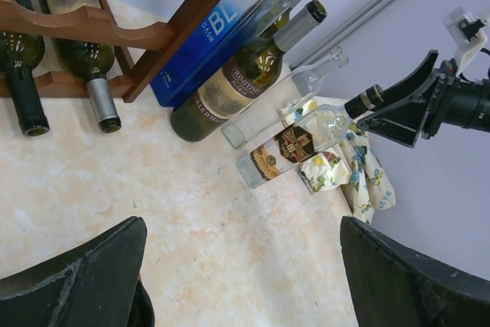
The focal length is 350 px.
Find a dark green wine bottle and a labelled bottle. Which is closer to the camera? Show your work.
Dark green wine bottle: pixel (10, 52), depth ≈ 38.3 cm
Labelled bottle: pixel (316, 132), depth ≈ 54.3 cm
Depths: 38.3 < 54.3
Closer: dark green wine bottle
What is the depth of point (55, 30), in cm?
34.4
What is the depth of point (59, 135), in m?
0.438
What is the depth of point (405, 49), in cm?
86.9
